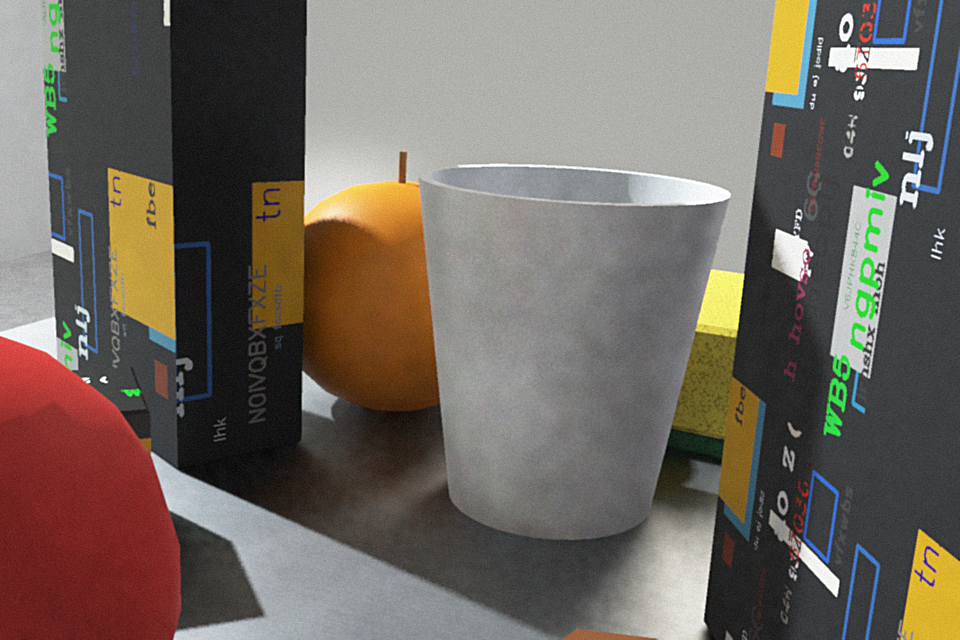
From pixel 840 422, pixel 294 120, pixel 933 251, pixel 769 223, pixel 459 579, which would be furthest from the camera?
pixel 294 120

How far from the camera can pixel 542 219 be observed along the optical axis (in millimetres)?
233

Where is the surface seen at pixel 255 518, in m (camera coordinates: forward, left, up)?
(0.265, 0.056, -0.050)

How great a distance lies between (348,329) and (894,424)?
0.620ft

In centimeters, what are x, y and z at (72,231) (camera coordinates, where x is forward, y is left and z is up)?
(32.9, 12.7, 2.8)

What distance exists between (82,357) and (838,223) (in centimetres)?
24.9

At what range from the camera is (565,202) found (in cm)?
23.0

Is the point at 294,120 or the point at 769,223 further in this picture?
the point at 294,120

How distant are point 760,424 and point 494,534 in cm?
8.8

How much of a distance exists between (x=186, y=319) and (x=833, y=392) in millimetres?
176

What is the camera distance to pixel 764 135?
199mm

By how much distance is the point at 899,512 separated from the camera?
0.494ft

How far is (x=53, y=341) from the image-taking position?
40.5 centimetres

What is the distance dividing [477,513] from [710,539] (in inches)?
2.33

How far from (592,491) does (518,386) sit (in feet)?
0.110

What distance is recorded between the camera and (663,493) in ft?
0.964

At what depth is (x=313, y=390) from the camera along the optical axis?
0.365 meters

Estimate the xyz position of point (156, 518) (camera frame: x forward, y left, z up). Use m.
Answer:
(0.145, 0.044, -0.027)

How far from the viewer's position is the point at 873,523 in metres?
0.158

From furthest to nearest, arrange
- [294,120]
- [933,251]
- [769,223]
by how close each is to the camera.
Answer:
[294,120] > [769,223] > [933,251]

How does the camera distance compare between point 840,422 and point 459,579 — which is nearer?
point 840,422

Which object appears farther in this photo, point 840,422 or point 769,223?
point 769,223

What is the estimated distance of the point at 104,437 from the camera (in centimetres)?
14.1
